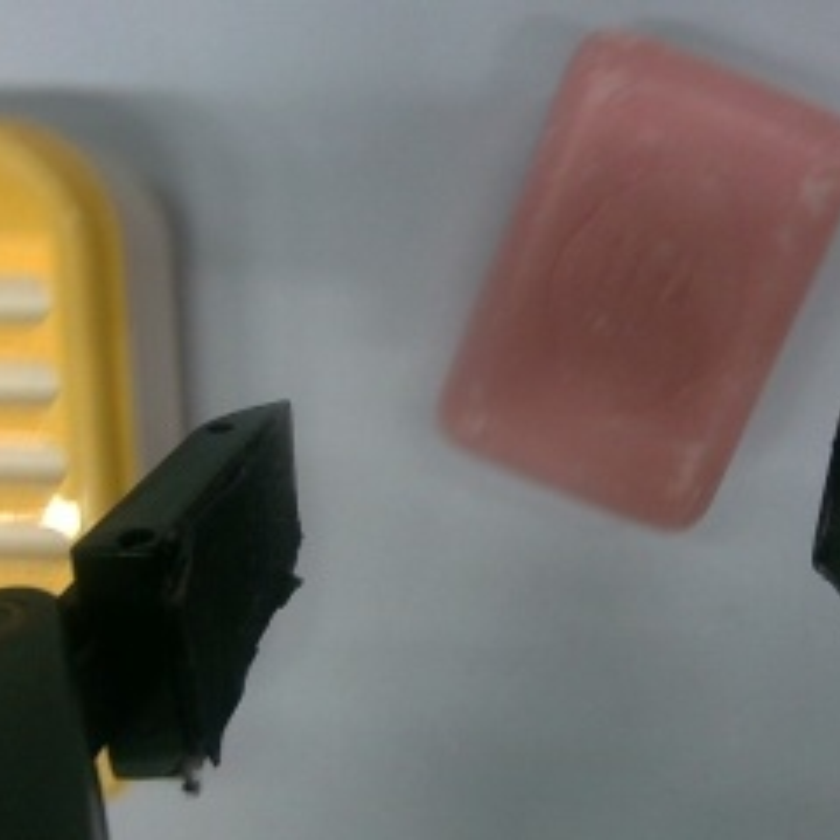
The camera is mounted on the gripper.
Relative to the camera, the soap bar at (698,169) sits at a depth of one hundred twenty-one millimetres.
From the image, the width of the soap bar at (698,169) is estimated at forty-nine millimetres.
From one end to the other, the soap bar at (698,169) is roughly seventy-four millimetres.
